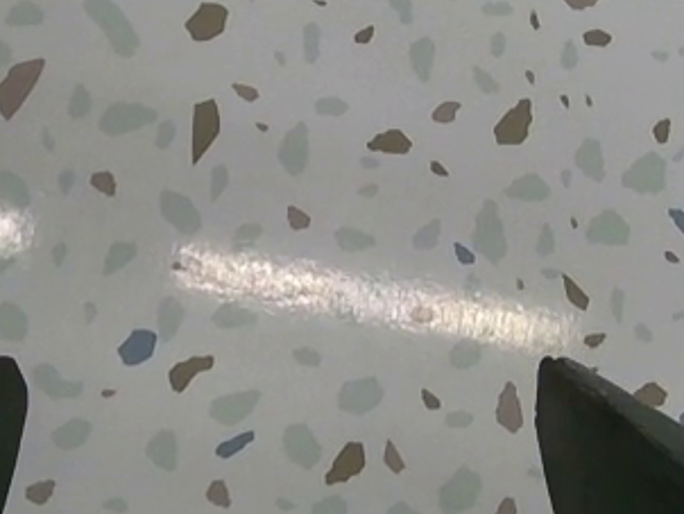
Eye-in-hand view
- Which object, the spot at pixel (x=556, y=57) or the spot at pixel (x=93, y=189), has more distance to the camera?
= spot at pixel (x=556, y=57)
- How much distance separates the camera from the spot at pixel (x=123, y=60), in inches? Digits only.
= 13.8
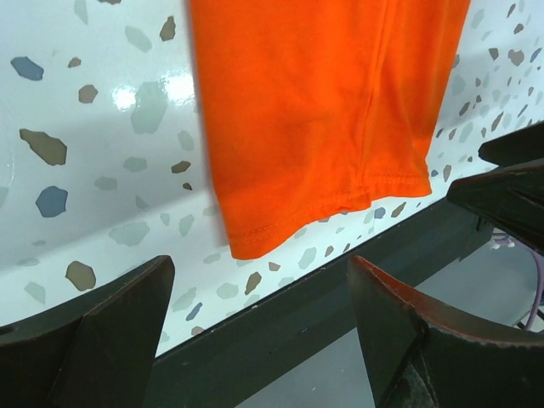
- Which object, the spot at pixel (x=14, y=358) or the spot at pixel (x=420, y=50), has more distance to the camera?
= spot at pixel (x=420, y=50)
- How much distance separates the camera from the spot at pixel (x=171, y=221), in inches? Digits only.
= 7.3
